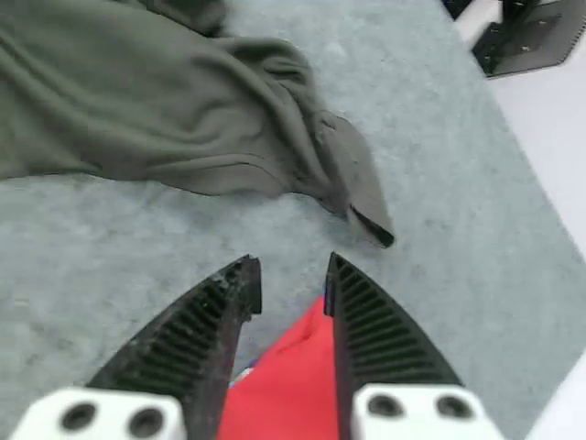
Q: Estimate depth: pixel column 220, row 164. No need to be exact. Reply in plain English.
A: The image puts pixel column 220, row 164 at a depth of 302 millimetres.
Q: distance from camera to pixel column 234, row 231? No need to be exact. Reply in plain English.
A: The estimated depth of pixel column 234, row 231 from the camera is 311 millimetres.
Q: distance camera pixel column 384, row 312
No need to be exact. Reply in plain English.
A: The image puts pixel column 384, row 312 at a depth of 107 millimetres.
